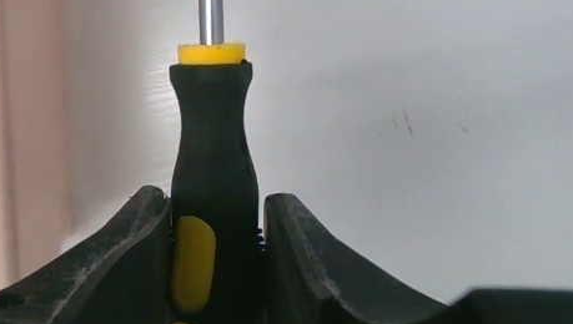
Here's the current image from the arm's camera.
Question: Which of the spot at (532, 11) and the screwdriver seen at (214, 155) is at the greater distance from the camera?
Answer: The spot at (532, 11).

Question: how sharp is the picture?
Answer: a bit soft and grainy

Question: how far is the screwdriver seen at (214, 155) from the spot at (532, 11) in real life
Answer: 30 centimeters.

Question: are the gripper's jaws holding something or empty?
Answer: they're on either side of the tool's handle, so it looks like they're holding it.

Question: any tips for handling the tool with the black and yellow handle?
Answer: keep a firm grip on the handle and keep the metal end pointed away from people.

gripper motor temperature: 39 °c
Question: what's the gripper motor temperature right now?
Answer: 39 °c

